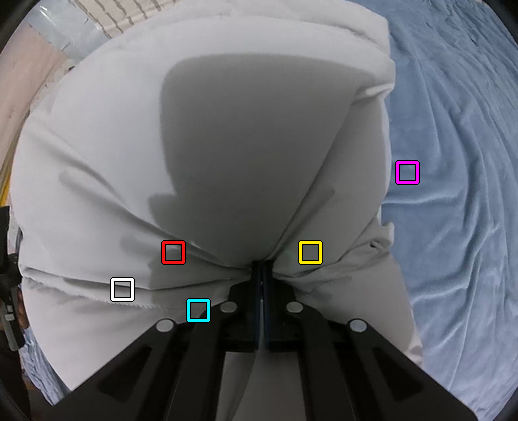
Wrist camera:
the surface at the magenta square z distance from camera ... 5.3 inches
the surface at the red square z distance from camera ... 4.3 inches
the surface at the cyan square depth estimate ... 4.1 inches
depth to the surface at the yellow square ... 3.8 inches
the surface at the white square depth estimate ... 4.2 inches
